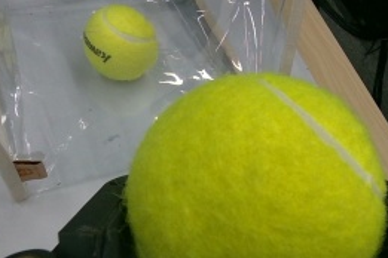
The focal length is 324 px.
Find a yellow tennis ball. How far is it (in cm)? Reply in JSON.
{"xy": [256, 199], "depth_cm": 6.2}
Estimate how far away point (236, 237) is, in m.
0.06
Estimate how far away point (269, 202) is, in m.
0.06
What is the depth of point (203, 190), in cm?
6.5
